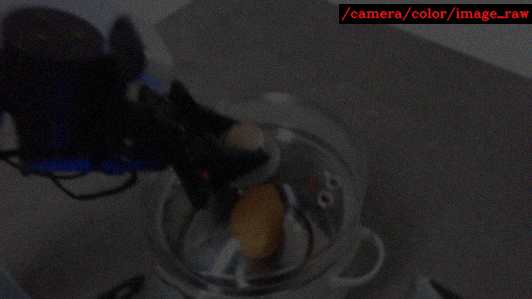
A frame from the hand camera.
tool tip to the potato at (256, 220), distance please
0.385 m.
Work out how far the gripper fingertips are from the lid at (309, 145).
0.405 m.
